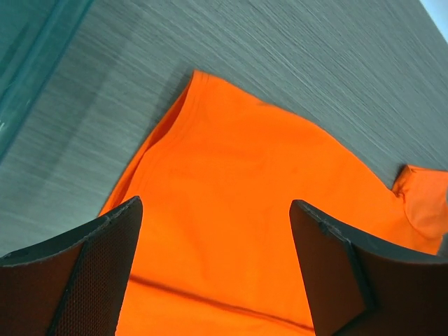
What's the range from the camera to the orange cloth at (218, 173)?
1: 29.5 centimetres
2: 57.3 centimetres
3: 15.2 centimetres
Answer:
1
